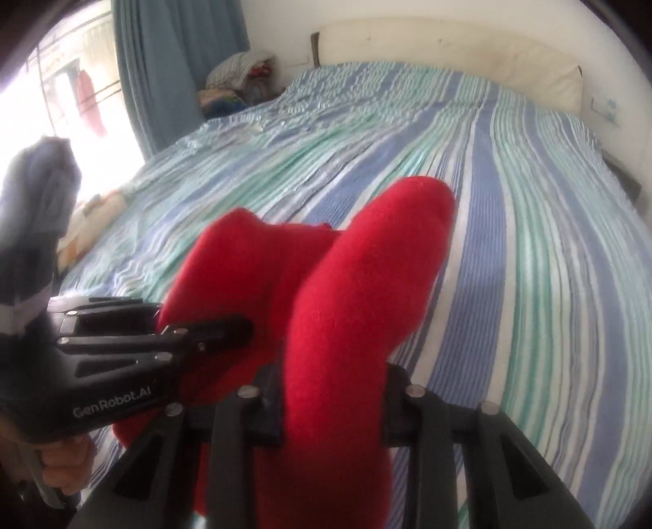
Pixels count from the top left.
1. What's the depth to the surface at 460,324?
7.7 in
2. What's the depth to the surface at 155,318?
4.0 in
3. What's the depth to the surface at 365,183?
14.1 in
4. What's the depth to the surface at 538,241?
8.9 in
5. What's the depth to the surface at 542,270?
7.9 in
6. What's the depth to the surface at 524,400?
5.4 in
